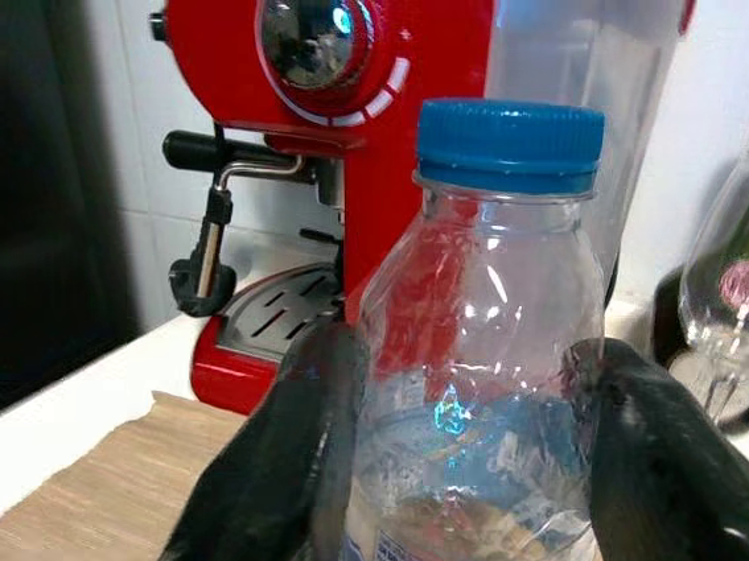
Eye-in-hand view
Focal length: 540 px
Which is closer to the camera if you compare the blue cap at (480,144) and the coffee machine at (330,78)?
the blue cap
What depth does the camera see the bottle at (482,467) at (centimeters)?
9.0 centimeters
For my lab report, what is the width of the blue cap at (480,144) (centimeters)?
1.3 centimeters
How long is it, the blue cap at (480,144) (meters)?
0.029 meters
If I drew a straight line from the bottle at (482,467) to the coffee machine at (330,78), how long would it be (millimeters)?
200 millimeters
